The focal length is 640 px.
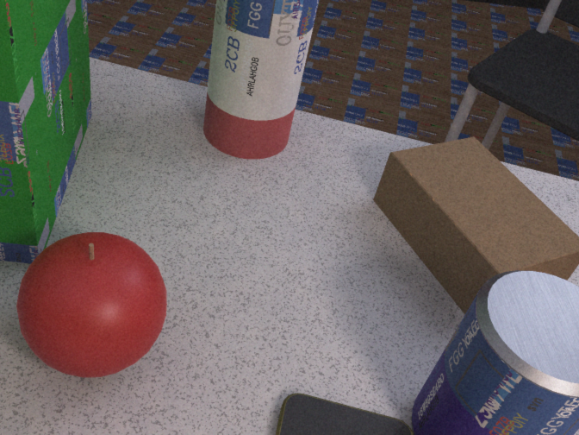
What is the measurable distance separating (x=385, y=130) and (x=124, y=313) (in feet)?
6.201

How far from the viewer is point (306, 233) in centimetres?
48.7

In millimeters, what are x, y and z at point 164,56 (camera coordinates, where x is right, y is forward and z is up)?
(-442, 2243, 567)

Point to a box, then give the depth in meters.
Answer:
(472, 217), 0.453 meters

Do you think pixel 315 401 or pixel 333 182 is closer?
pixel 315 401

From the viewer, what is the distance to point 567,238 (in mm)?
455

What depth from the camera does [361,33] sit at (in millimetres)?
2630

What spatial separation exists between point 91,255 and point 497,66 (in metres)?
1.457

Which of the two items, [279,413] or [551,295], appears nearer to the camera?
[551,295]

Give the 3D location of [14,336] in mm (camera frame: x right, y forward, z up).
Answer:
(-165, 377, -71)

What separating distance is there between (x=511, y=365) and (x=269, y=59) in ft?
0.929

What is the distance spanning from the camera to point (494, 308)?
31.2cm

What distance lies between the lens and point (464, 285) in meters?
0.449

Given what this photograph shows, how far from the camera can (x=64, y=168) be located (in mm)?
459

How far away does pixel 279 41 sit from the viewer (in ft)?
1.535

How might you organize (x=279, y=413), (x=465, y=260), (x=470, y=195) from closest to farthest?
1. (x=279, y=413)
2. (x=465, y=260)
3. (x=470, y=195)

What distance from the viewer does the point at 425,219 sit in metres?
0.473

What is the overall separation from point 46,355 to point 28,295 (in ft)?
0.107

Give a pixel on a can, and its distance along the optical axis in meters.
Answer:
(525, 362), 0.292 meters
